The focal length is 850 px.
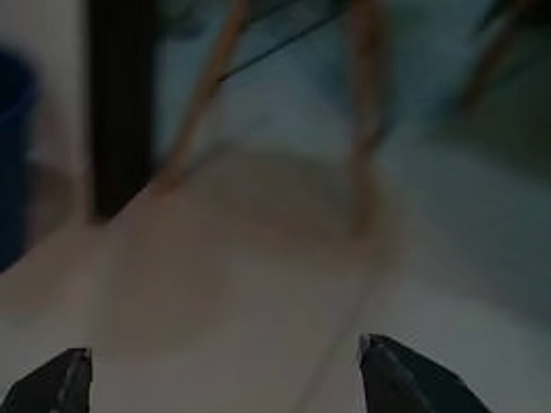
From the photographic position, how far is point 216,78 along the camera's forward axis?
1.225 metres

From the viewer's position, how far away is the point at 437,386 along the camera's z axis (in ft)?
0.304

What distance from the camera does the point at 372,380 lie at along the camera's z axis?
111 millimetres

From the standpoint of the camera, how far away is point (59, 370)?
0.344 feet

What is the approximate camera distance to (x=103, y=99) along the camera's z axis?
3.694 ft

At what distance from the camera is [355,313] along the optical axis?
45.62 inches
